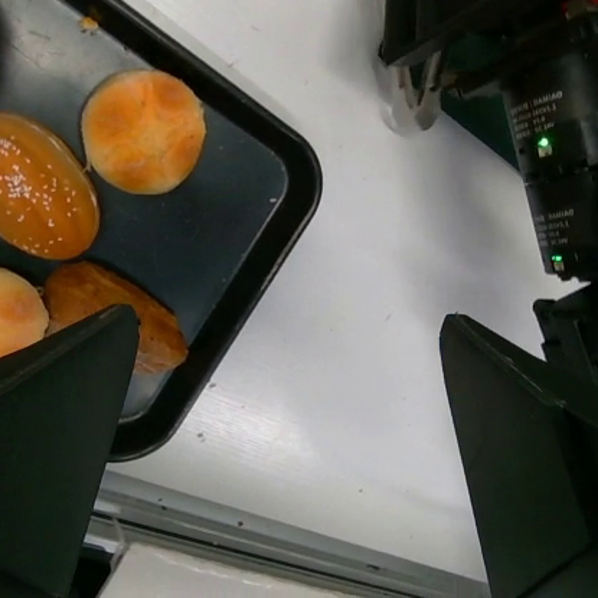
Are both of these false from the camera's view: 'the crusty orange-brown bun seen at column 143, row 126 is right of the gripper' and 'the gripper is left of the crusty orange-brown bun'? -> yes
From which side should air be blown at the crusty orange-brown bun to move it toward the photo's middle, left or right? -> left
